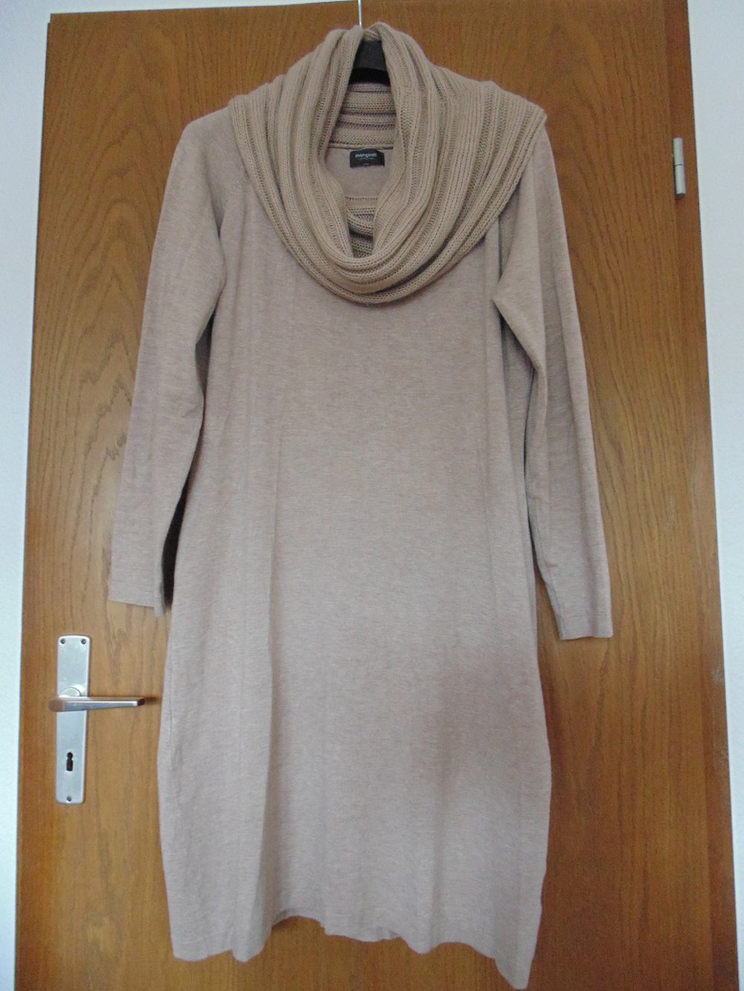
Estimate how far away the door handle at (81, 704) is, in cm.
76.9
